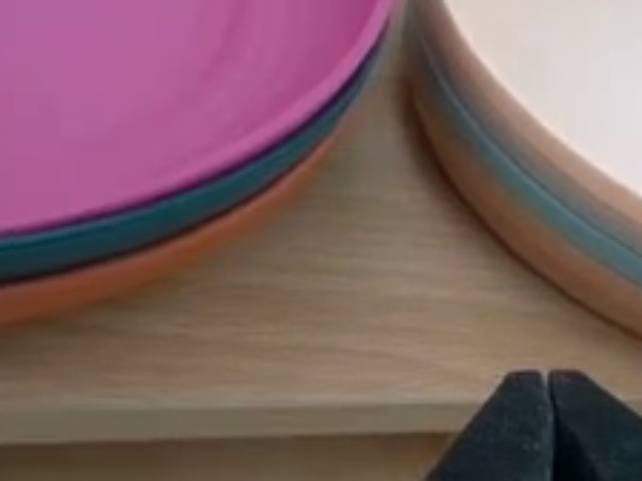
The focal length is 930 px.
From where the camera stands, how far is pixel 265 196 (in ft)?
0.582

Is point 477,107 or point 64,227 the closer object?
point 64,227

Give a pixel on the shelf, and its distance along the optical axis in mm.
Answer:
(133, 399), 182 mm

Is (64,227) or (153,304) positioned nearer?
(64,227)

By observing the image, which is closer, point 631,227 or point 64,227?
point 64,227

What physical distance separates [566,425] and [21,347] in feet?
0.414

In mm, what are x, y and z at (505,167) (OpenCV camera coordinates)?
(42, -16, 205)

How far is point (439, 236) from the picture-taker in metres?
0.225

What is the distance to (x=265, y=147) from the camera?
0.163 metres

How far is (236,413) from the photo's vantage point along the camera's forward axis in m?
0.187

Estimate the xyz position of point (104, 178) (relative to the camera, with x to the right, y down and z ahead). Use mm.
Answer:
(-39, -11, 180)

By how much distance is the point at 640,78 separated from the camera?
0.260m

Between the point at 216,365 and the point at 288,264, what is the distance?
32 mm

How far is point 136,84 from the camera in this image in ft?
0.668

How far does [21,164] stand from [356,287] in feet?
0.241

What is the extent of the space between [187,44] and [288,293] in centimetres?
6.0

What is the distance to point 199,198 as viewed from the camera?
0.159 m

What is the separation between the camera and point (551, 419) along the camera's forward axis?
88 mm
